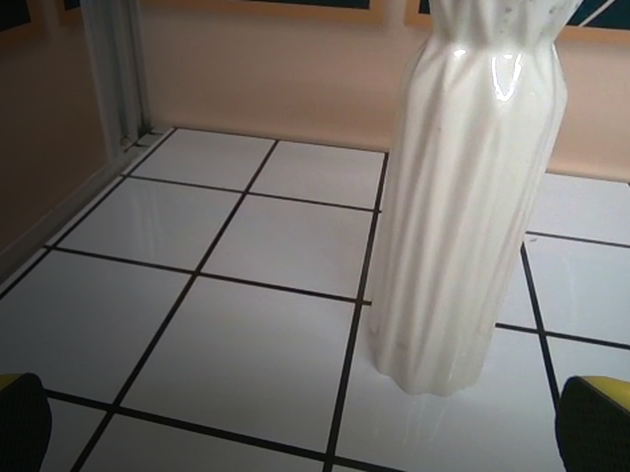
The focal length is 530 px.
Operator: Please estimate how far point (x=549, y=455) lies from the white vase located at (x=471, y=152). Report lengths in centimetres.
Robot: ~14 cm.
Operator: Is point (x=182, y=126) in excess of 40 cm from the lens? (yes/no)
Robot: Yes.
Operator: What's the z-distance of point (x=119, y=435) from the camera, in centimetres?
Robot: ~23 cm.
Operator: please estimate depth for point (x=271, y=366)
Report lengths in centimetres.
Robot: ~26 cm.
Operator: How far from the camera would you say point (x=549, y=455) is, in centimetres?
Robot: ~23 cm.
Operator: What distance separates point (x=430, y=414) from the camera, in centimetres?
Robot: ~25 cm.
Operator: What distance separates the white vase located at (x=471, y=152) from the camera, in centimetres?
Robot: ~18 cm.
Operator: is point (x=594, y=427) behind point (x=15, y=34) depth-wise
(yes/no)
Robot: No.
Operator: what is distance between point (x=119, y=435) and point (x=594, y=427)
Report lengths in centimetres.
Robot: ~20 cm.
